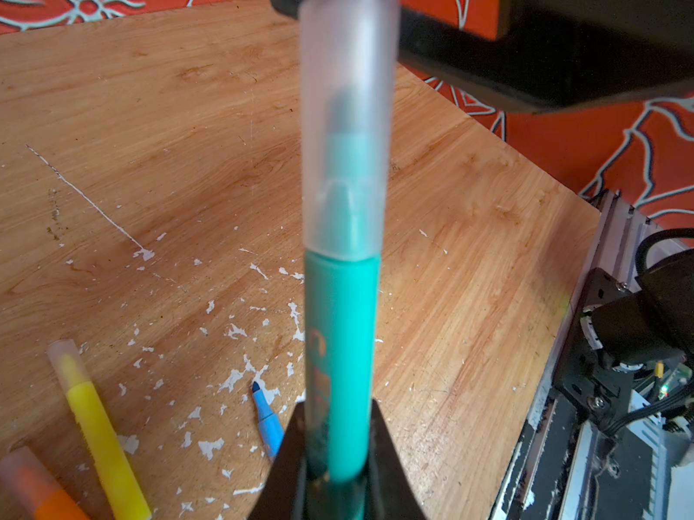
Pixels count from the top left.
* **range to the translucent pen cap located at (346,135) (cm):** 4.6
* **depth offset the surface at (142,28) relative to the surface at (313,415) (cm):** 34.4
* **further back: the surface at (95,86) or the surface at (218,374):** surface at (95,86)
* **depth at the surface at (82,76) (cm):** 33.1
